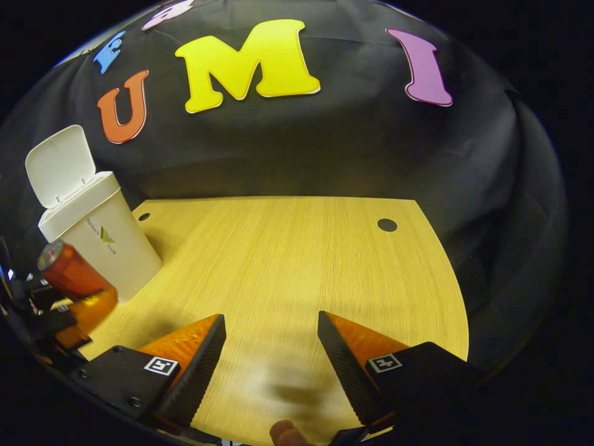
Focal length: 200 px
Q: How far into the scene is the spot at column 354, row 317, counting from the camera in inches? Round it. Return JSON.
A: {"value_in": 11}
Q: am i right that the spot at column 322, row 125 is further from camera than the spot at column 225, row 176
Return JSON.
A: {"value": false}
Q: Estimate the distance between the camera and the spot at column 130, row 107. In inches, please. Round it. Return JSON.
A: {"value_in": 14}
